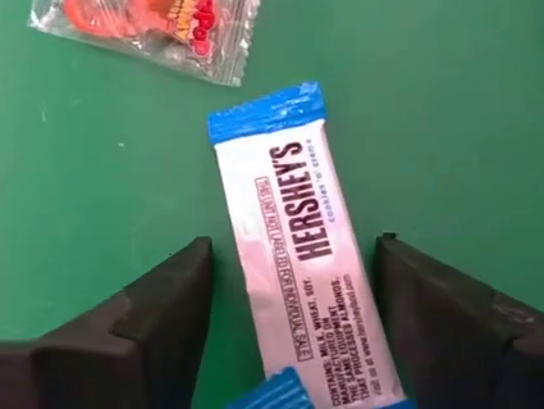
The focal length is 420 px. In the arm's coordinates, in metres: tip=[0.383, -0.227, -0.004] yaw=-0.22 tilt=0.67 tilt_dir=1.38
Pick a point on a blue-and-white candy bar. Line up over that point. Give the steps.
Blue-and-white candy bar: pixel (305, 249)
Spot straight below the gripper: (295, 254)
Error right in the picture ≈ 0.001 m
Error up in the picture ≈ -0.001 m
Picture right, in the arm's axes = (cos(yaw), sin(yaw)) = (cos(-0.22), sin(-0.22)) = (0.976, -0.218)
Picture up, in the arm's axes = (-sin(yaw), cos(yaw)) = (0.218, 0.976)
Move = error right * picture right + error up * picture up = 0.001 * (0.976, -0.218) + (-0.001) * (0.218, 0.976) = (0.001, -0.001) m
New position = tip + move = (0.383, -0.227) + (0.001, -0.001) = (0.384, -0.228) m
Distance to move = sqrt(0.001^2 + (-0.001)^2) = 0.001 m
Lined up before moving (within 0.02 m)? 0.001 < 0.02, so yes
